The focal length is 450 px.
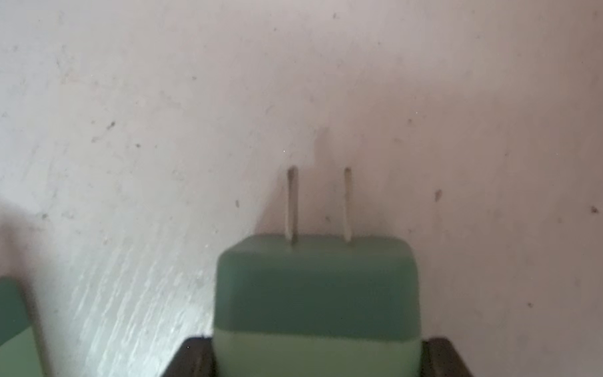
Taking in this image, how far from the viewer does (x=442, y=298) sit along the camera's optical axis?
111mm

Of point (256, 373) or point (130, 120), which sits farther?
point (130, 120)

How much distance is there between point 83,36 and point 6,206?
46mm

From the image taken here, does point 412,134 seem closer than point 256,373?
No

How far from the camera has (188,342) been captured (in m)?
0.090

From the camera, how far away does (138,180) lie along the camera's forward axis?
116 millimetres

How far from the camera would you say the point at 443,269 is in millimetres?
110

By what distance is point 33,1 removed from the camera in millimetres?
113

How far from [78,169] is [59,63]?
1.00 inches

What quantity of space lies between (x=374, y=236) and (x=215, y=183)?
4.1 cm

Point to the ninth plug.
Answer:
(314, 299)

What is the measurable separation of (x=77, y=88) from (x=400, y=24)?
0.269ft

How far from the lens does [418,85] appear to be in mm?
104

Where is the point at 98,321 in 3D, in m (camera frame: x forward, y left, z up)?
(0.124, 0.051, -0.030)

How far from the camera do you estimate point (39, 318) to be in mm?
126

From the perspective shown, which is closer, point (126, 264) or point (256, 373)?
point (256, 373)

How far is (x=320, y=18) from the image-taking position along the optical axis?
0.341 feet

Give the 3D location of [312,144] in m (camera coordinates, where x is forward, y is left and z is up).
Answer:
(0.109, -0.003, 0.011)
